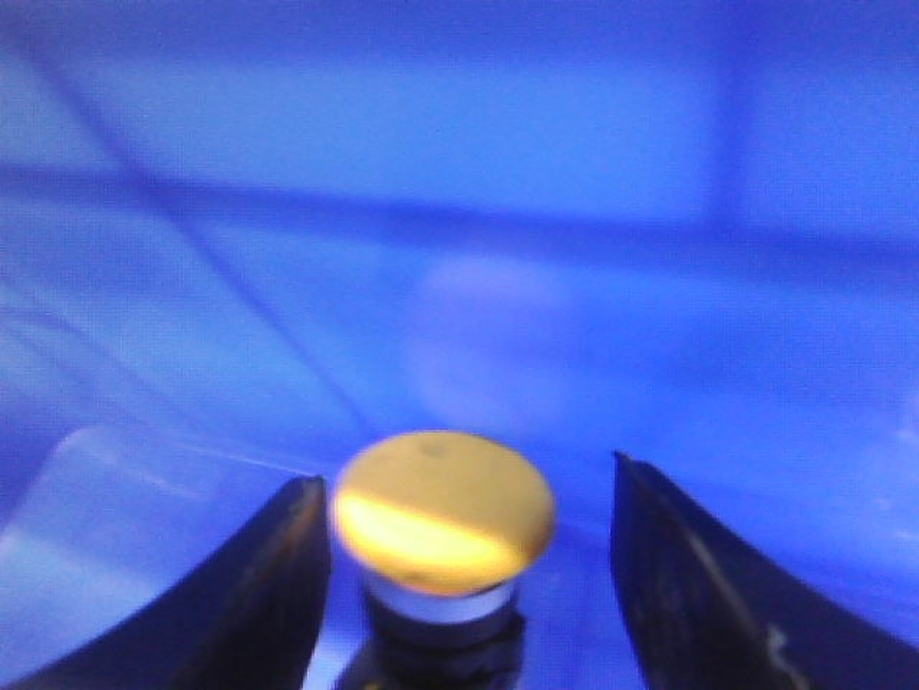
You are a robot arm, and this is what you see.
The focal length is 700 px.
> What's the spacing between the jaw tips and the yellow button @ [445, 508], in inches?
0.2 inches
